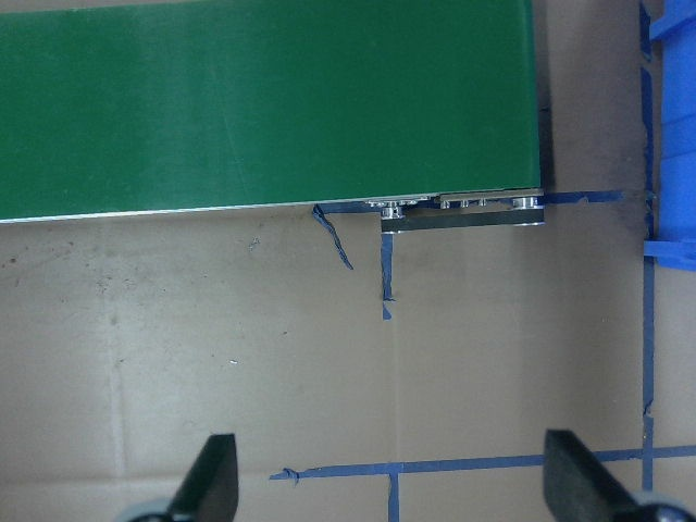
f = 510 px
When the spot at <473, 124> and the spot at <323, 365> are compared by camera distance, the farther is the spot at <323, 365>.
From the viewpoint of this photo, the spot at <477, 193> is 37.8 cm away.
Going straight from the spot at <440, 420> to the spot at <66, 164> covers 37.6 cm.
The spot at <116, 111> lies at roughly 37.3 cm from the camera.
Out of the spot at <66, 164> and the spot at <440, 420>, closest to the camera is the spot at <66, 164>.
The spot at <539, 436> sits 46.7 cm from the camera.
